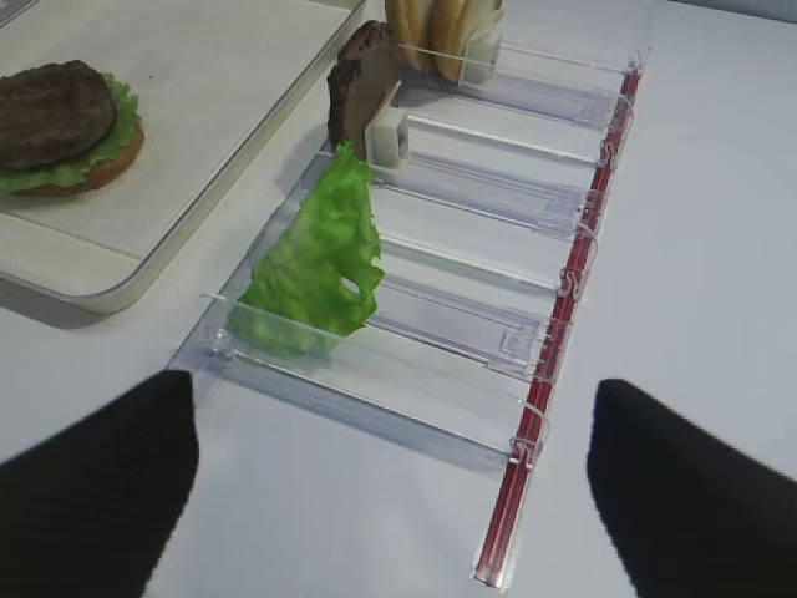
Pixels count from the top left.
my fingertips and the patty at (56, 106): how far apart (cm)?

About 38.0 cm.

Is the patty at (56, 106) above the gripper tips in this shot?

Yes.

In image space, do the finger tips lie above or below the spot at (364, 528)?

Above.

